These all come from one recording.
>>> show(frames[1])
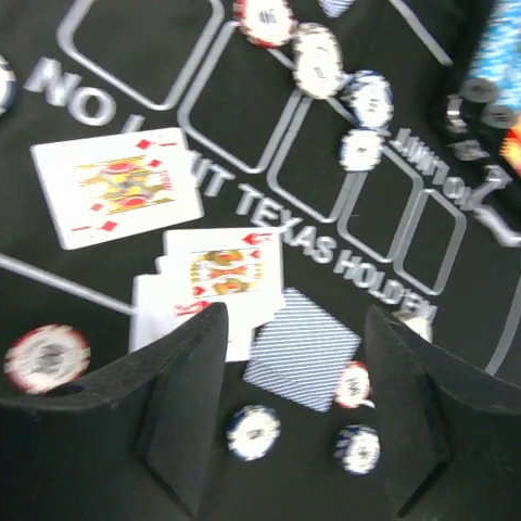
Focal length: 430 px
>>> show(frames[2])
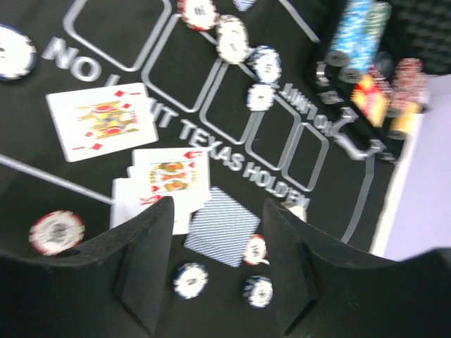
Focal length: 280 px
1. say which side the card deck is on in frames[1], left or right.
Left.
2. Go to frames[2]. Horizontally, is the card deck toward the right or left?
Left.
